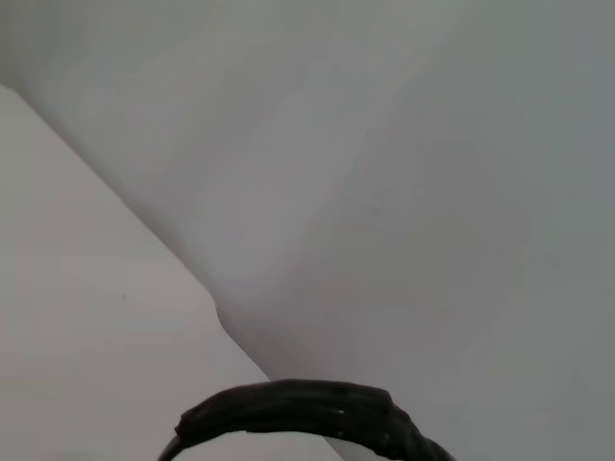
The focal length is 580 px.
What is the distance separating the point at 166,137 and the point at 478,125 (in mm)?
314

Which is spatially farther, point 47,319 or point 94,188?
point 94,188

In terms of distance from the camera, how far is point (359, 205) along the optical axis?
1.576 feet

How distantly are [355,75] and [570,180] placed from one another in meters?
0.19

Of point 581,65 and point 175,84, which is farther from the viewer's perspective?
point 175,84

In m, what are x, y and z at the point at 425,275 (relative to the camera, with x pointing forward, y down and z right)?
(0.451, 0.033, 0.086)

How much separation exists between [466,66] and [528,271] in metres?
0.16

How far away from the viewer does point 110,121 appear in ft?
2.07

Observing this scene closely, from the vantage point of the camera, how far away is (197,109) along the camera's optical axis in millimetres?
570

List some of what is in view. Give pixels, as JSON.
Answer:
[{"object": "corded handle", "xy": [297, 407]}]

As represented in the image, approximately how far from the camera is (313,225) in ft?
1.65

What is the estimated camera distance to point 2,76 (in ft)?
2.38

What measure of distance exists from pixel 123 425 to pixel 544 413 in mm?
279

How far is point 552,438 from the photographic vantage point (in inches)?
15.94

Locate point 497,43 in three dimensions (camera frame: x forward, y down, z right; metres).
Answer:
(0.426, -0.137, 0.133)

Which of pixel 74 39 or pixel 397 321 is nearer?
pixel 397 321

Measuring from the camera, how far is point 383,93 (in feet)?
1.54

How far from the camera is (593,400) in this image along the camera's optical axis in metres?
0.39
